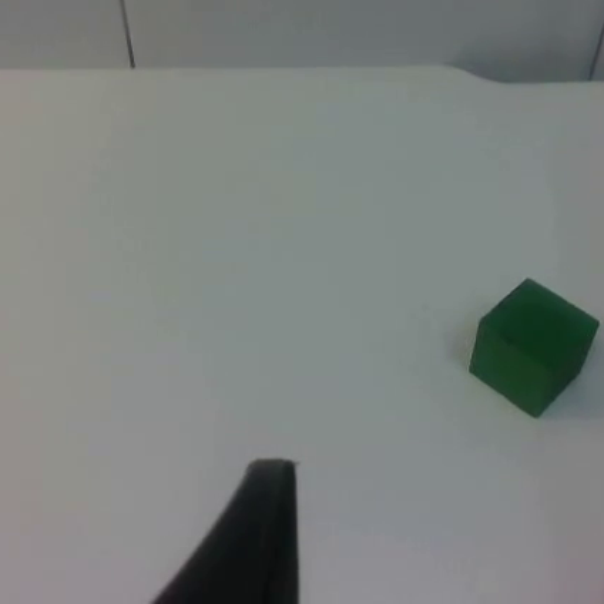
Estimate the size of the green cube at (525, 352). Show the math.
Real size: about 6.7 cm
Opposite edges: (499, 392), (562, 297)
Size in pixels = sqrt((562 - 499)^2 + (392 - 297)^2) = 114 px
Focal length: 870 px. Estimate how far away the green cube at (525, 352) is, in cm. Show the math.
Depth = focal length * real size / size in pixels = 870 * 6.7 / 114 = 51.1 cm
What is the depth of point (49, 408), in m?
0.514
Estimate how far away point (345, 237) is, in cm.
61.6
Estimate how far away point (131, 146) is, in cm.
67.7
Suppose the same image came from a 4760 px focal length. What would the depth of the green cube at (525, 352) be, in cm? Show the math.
Depth = focal length * real size / size in pixels = 4760 * 6.7 / 114 = 279.8 cm
